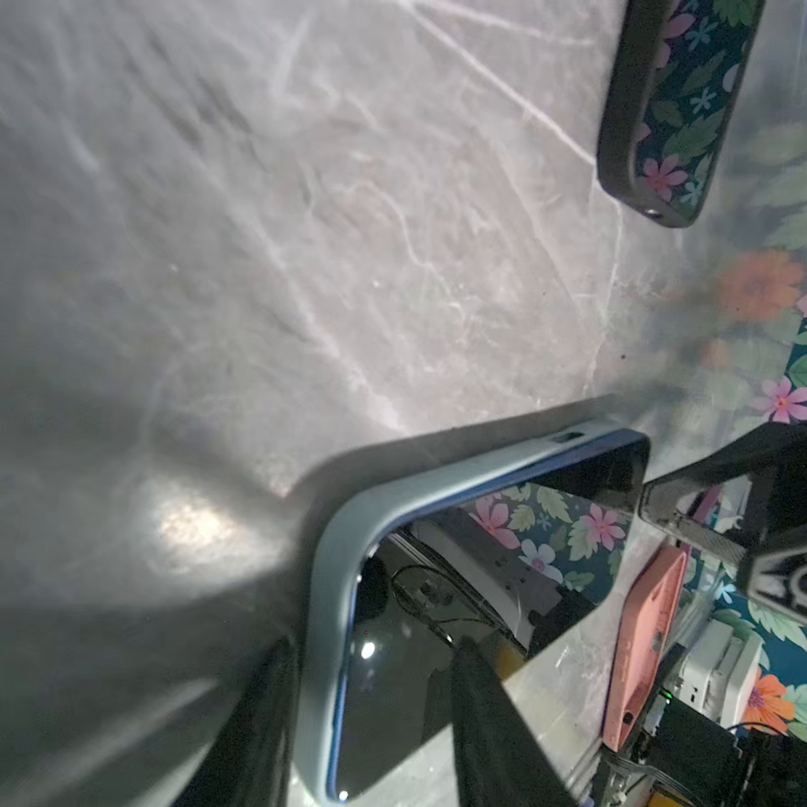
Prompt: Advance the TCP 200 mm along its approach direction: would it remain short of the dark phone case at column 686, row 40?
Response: No.

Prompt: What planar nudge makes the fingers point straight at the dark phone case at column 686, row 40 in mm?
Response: Right: 96 mm / up: 120 mm.

